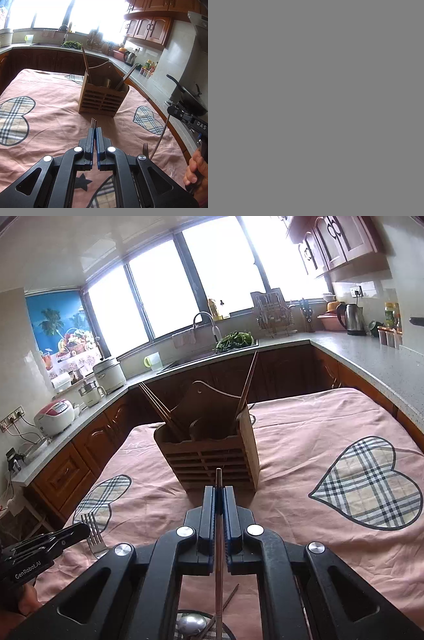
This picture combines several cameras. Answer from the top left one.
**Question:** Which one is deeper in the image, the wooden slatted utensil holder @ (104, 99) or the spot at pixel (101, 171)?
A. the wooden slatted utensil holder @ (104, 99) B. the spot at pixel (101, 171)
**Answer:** A

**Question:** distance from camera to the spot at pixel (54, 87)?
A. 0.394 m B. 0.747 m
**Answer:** A

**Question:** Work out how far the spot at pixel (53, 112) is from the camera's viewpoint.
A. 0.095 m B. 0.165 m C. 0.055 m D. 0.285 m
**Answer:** D

